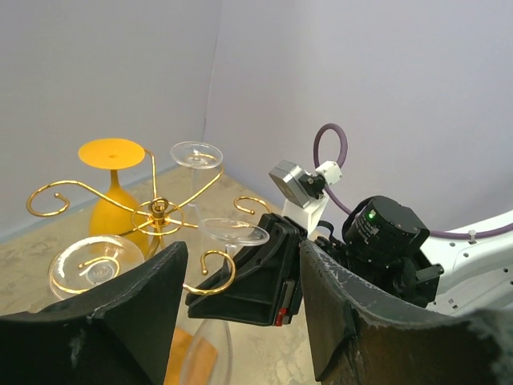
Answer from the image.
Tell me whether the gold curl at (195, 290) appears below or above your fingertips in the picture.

below

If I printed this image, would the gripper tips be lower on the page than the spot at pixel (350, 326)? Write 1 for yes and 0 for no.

0

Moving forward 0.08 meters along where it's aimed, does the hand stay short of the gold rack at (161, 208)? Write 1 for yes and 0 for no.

1

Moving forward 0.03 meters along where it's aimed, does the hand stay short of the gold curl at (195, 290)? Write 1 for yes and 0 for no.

1

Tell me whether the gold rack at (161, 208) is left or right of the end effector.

left

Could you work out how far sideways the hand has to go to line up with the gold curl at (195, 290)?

5.3 centimeters left

